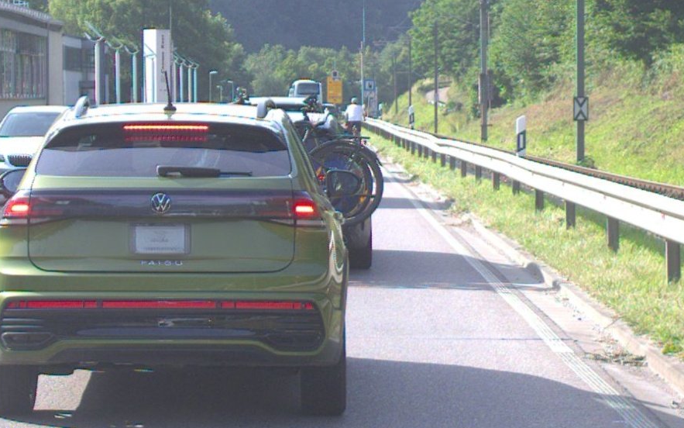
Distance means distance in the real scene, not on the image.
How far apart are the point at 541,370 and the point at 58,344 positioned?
497 centimetres

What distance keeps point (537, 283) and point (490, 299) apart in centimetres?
219

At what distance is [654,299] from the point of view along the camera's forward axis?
19441mm

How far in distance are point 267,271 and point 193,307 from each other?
356 millimetres

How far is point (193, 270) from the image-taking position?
37.7 feet

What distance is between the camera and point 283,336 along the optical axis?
1145 cm

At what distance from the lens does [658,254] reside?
23688 mm

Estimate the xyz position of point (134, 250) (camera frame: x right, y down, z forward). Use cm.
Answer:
(-90, 16, 1152)

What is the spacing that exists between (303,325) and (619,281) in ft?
31.7

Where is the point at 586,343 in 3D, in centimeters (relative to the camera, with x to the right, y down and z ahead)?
(162, 85, 1756)

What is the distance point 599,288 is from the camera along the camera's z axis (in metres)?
21.3

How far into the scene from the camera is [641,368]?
1593 cm

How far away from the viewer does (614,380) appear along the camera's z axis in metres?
15.2

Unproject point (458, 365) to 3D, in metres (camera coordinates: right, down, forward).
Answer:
(0.70, 0.90, 15.93)

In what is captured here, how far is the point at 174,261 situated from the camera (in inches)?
456

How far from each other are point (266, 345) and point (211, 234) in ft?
1.75

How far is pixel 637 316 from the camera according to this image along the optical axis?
61.2 ft
